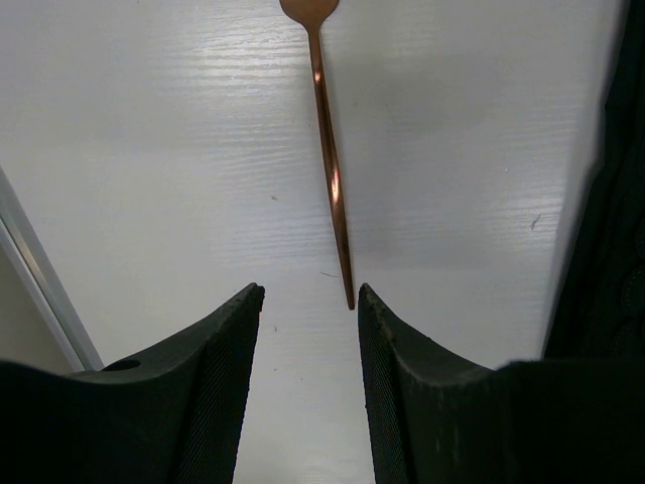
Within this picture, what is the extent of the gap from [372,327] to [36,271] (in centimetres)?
24.2

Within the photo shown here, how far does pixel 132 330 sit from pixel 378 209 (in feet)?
0.609

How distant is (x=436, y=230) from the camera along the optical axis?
0.708 feet

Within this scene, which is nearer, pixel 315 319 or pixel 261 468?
pixel 315 319

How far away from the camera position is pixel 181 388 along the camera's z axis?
0.066 metres

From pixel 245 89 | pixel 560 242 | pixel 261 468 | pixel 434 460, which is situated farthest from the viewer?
pixel 261 468

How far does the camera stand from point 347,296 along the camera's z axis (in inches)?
9.45

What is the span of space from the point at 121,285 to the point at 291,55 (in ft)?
0.572

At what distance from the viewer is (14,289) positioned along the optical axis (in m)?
0.259

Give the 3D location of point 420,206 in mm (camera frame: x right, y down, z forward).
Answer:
(52, -21, 210)

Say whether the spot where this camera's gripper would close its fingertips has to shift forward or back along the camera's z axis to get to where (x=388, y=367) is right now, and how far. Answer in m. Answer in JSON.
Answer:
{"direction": "back", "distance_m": 0.075}

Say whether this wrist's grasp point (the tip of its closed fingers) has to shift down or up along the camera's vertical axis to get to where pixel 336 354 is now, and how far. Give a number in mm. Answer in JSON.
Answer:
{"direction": "down", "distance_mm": 56}

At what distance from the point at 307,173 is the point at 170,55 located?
84mm

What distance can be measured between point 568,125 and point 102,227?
253 mm

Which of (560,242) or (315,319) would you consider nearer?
(560,242)

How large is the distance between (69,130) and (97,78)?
34mm

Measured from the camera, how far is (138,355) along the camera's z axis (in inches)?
3.34

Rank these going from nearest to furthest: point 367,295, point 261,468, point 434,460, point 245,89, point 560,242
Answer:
point 434,460 → point 367,295 → point 245,89 → point 560,242 → point 261,468

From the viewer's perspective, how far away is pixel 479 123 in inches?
7.35

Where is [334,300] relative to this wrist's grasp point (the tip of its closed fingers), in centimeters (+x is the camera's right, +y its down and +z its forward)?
(1.3, 1.7, 9.5)

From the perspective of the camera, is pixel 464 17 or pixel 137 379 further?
pixel 464 17

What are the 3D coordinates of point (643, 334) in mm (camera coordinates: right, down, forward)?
(188, 52, 230)

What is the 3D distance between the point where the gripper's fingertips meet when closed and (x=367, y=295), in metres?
0.028

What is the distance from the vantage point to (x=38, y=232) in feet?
0.769

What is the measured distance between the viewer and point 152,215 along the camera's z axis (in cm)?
22.3

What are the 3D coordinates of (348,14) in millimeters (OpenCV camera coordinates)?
(11, -99, 169)

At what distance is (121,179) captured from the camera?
21.4cm
